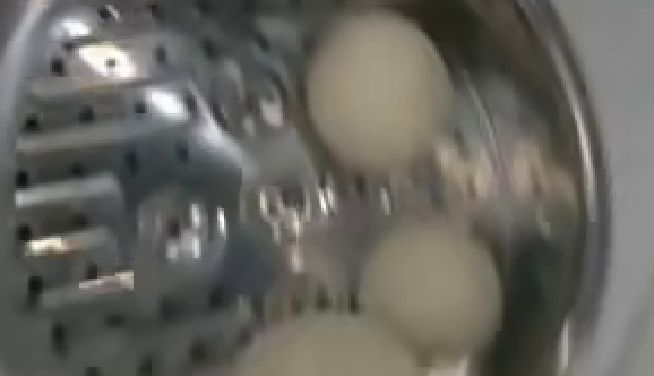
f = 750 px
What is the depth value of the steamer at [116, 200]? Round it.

34 cm

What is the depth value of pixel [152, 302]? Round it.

34 cm

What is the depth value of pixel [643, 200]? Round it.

67 cm

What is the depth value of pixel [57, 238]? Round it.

33 cm

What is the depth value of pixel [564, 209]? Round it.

38 cm

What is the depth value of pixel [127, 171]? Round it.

35 cm

